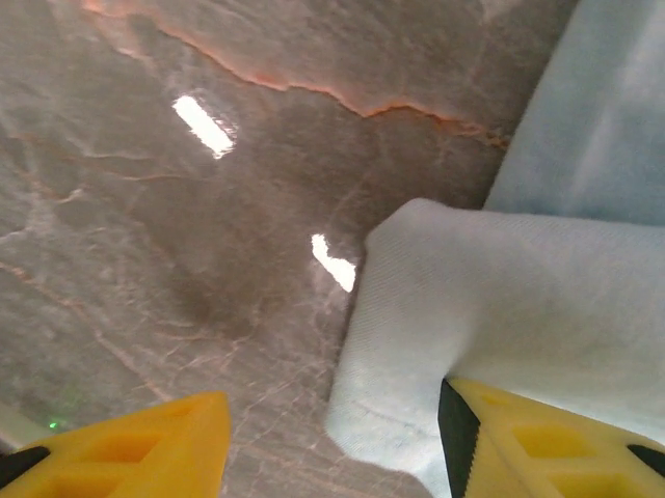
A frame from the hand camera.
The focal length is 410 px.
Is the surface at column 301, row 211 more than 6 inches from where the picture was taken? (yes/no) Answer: No.
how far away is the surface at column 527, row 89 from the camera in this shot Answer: Approximately 2.7 inches.
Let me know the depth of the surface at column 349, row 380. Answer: Approximately 4.1 inches.
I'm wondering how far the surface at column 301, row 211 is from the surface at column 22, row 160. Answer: Approximately 2.4 inches.
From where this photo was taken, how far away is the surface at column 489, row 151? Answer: Approximately 3.0 inches.
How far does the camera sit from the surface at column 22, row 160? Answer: Approximately 3.4 inches.
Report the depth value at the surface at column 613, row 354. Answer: Approximately 3.1 inches.
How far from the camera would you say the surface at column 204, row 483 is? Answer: Approximately 3.1 inches.
